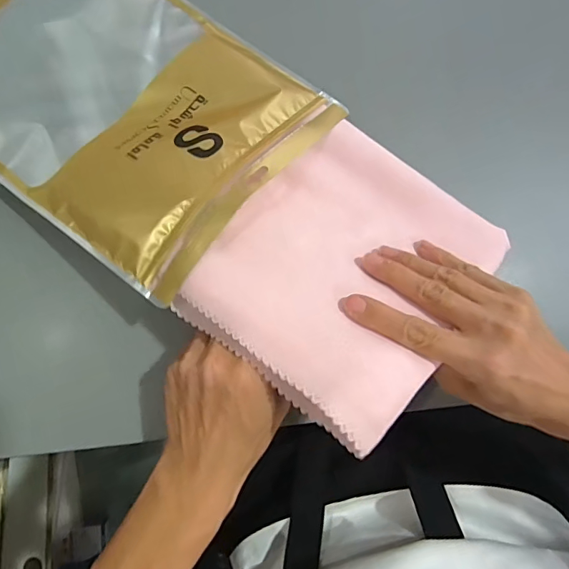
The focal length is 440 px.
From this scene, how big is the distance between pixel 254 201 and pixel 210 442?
0.182m

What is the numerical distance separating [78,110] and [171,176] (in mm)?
130

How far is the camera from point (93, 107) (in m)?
0.383

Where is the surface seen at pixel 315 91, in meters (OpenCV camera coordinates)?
(0.028, -0.176, 0.392)

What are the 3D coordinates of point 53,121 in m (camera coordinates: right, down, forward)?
(-0.208, -0.148, 0.378)

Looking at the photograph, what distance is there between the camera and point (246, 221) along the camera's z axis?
342 mm

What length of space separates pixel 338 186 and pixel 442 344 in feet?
0.510

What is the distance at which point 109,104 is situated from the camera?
1.256 ft

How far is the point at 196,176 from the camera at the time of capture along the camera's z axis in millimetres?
334

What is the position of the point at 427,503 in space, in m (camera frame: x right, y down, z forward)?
(0.122, 0.186, 0.404)

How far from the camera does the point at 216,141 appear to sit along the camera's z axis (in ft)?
1.139

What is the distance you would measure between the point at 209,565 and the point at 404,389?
7.50 inches

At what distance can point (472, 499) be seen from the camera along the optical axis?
426 millimetres

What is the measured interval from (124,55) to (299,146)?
0.630 ft

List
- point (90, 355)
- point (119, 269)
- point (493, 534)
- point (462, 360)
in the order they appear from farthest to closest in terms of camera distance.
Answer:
point (493, 534) > point (90, 355) > point (119, 269) > point (462, 360)

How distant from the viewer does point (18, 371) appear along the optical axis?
36.8cm

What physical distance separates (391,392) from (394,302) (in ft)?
0.202

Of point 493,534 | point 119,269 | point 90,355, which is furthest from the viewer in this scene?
point 493,534

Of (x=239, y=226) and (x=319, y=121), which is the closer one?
(x=239, y=226)

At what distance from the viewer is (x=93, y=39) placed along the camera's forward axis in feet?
1.301

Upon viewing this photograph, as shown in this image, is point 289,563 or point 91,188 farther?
point 289,563

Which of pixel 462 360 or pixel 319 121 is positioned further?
pixel 319 121

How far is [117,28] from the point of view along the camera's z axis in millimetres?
397
